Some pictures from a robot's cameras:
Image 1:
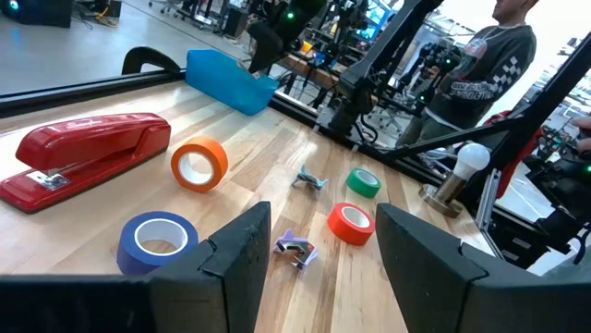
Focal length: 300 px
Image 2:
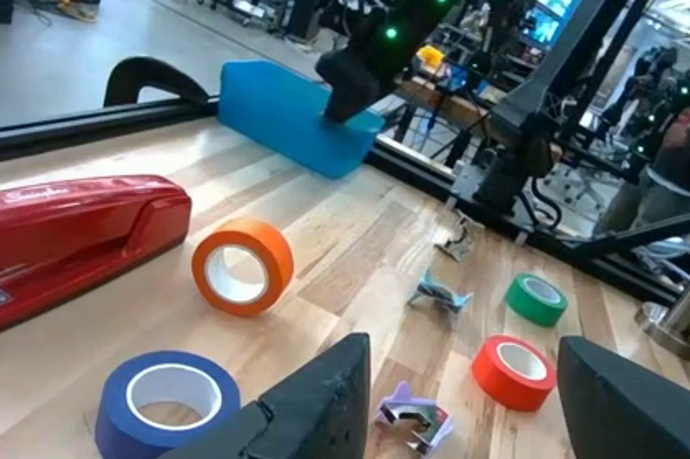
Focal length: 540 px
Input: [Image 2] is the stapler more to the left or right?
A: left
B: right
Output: A
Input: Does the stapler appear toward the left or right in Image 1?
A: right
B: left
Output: B
